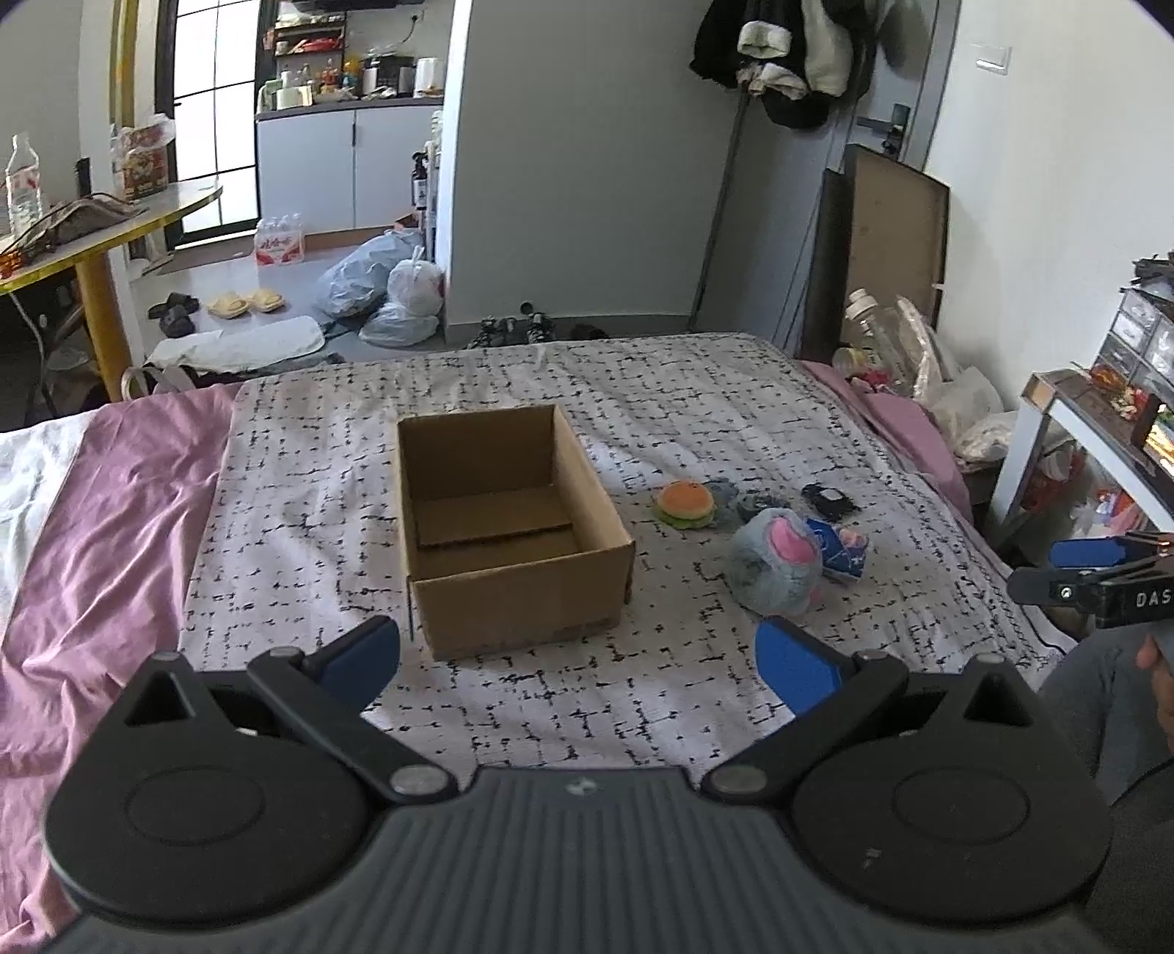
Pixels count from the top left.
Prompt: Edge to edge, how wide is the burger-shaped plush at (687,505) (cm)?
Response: Close to 6.3 centimetres.

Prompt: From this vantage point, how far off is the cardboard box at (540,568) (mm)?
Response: The camera is 359 millimetres from the cardboard box at (540,568).

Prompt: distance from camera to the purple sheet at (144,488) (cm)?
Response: Roughly 49.6 centimetres.

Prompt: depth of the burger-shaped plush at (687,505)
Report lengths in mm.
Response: 542 millimetres, roughly.

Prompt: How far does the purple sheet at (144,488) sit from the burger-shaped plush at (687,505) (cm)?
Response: About 62.5 centimetres apart.

